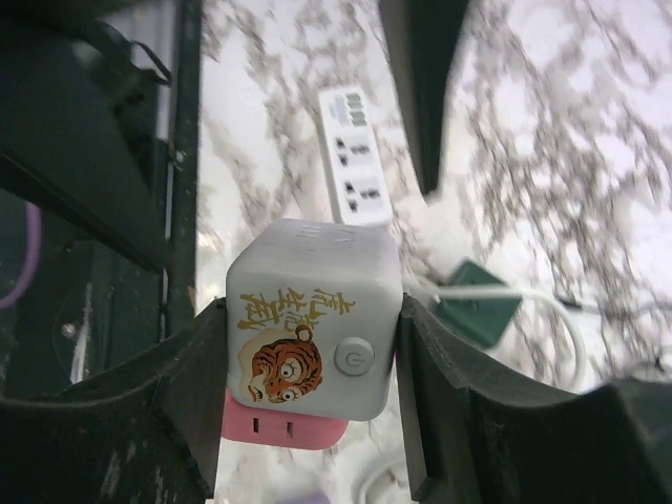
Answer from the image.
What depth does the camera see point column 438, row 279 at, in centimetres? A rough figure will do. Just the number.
39

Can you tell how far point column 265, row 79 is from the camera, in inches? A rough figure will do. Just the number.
18

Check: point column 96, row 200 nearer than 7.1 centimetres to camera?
no

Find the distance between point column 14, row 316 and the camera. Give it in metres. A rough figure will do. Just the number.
0.36

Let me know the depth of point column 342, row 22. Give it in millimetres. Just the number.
499

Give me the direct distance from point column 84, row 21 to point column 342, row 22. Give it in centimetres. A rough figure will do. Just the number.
44

